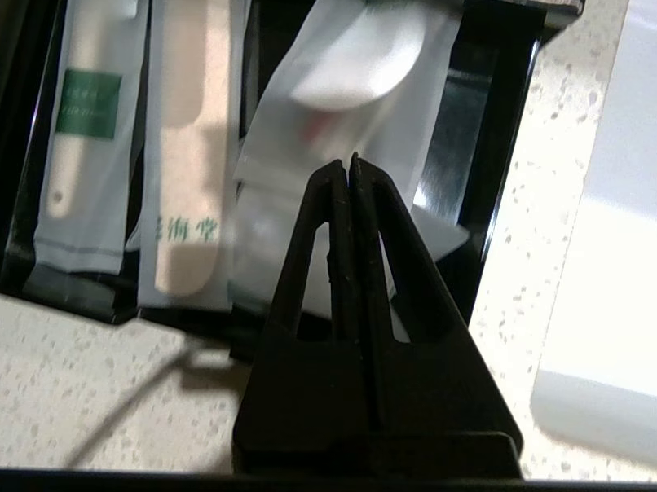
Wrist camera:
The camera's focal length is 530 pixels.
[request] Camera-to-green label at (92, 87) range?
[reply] 224 millimetres
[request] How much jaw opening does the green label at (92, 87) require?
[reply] 25 millimetres
